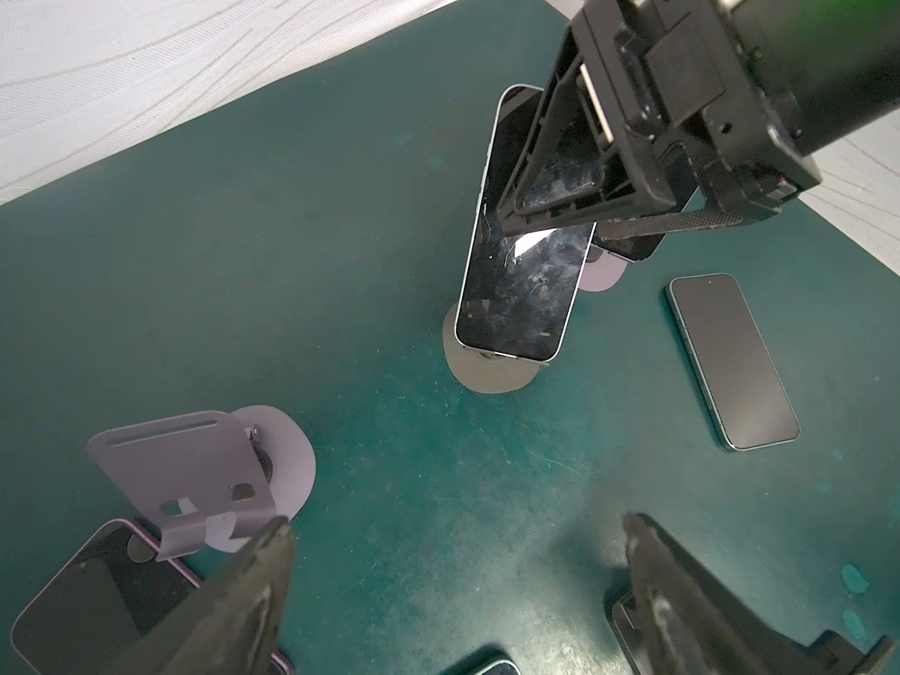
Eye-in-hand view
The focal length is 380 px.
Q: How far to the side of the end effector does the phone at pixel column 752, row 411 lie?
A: It's 246 mm right.
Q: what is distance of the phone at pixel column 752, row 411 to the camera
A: Roughly 317 mm.
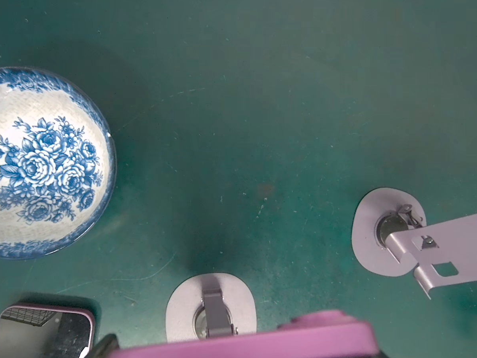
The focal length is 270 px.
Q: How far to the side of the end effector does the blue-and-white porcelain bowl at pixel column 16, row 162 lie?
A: It's 172 mm left.
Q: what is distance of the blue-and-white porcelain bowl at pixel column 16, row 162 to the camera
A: Roughly 212 mm.
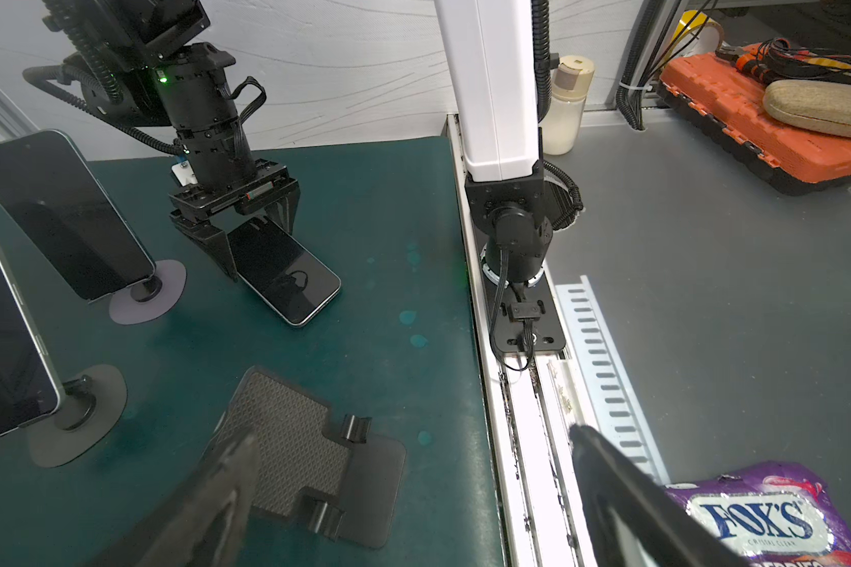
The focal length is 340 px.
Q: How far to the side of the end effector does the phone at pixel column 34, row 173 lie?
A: It's 327 mm left.
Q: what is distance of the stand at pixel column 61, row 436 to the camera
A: Roughly 314 mm.
